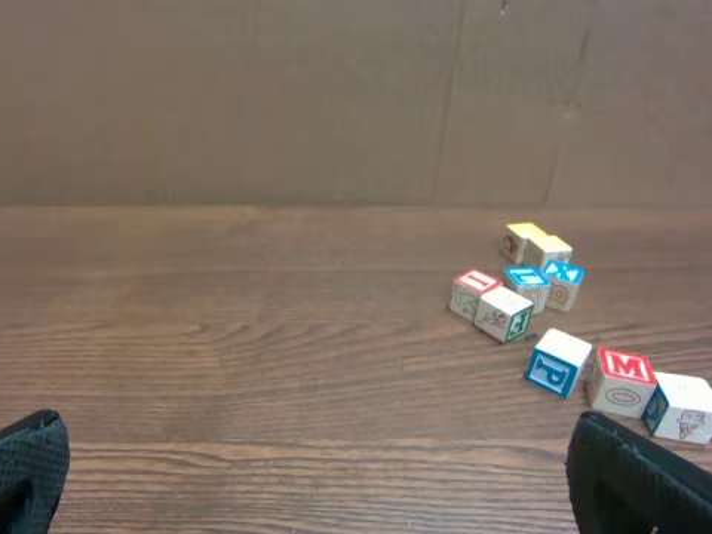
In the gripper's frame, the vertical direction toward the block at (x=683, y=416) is down.
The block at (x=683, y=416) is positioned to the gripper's right.
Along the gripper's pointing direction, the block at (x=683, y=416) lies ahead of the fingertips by 14.9 cm.
